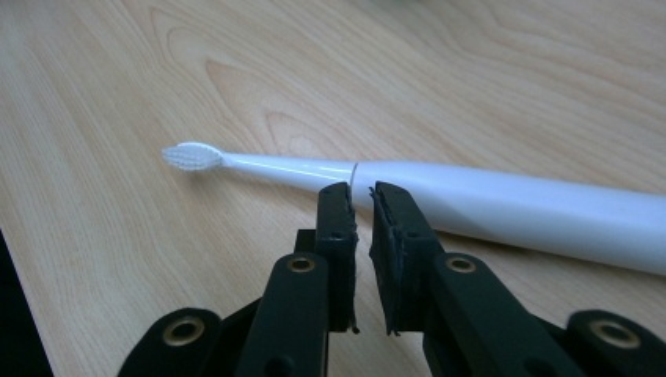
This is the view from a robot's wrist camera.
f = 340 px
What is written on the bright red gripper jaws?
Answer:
The jaws are black, not red.
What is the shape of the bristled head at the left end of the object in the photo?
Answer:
The bristled head is a small, elongated oval.
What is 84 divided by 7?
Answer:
It is 12.
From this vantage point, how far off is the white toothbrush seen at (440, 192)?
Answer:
about 12.1cm
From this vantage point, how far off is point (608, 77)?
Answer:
about 15.3cm
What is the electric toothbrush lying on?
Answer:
The toothbrush is lying on a light surface with a wood-grain pattern.
